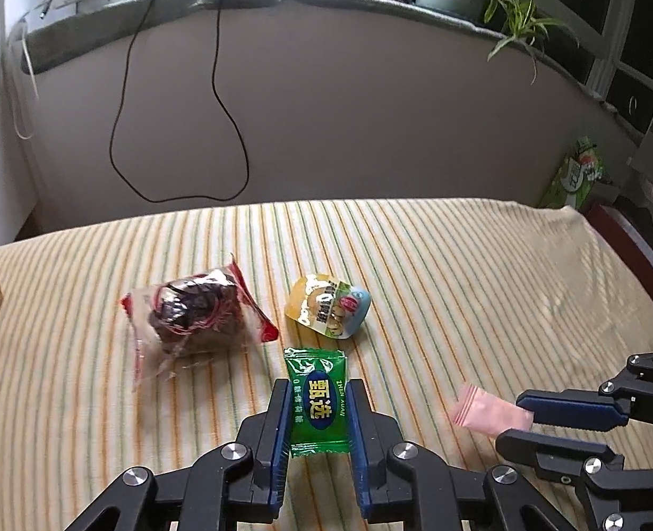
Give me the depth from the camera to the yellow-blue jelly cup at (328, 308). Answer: The camera is 0.164 m from the yellow-blue jelly cup at (328, 308).
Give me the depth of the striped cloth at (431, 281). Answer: The camera is 0.211 m from the striped cloth at (431, 281).
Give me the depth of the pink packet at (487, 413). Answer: The camera is 0.126 m from the pink packet at (487, 413).
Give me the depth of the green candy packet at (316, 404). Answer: The camera is 0.116 m from the green candy packet at (316, 404).
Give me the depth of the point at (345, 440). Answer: The camera is 0.110 m from the point at (345, 440).
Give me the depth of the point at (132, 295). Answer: The camera is 0.148 m from the point at (132, 295).
